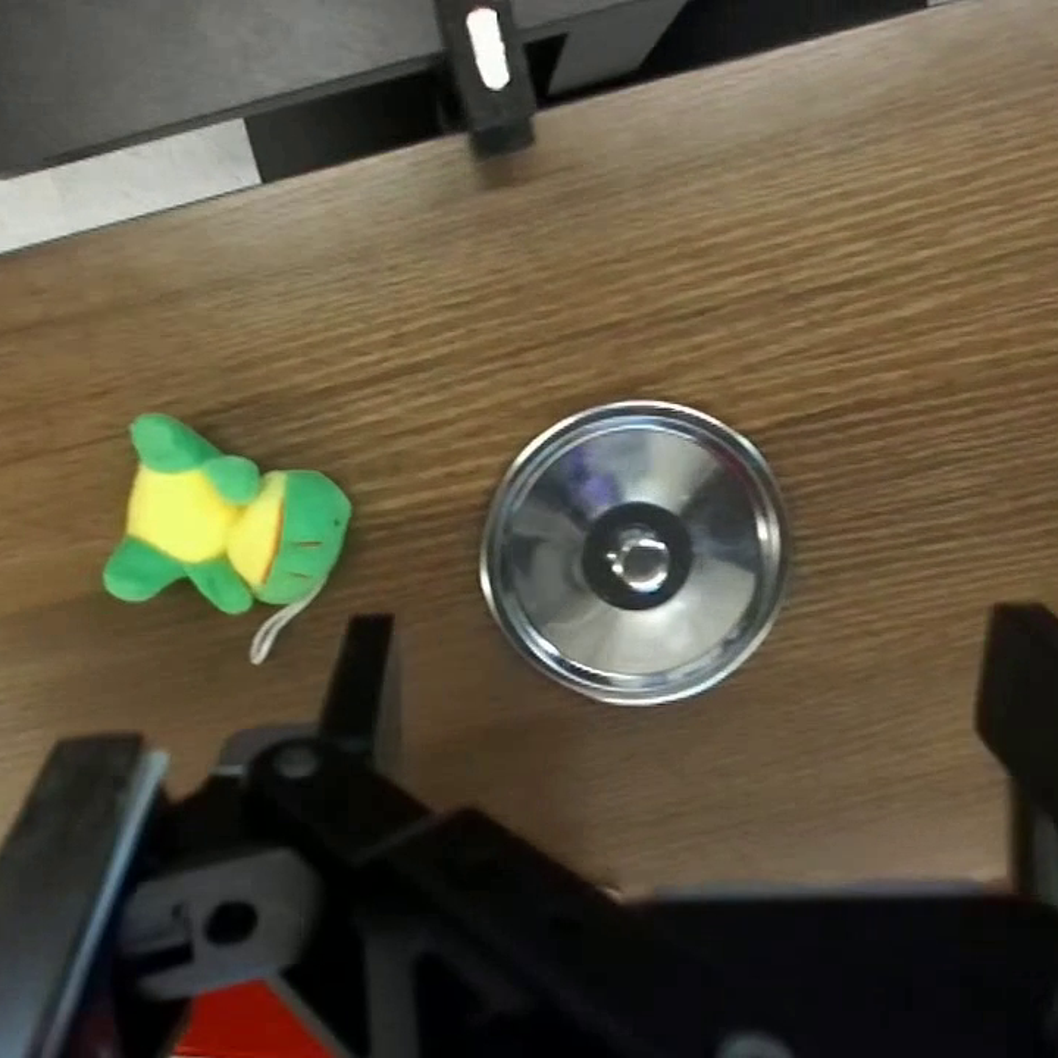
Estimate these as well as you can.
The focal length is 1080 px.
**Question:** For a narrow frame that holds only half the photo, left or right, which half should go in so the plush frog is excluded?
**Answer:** right

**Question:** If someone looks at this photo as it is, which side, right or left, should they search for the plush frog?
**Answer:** left

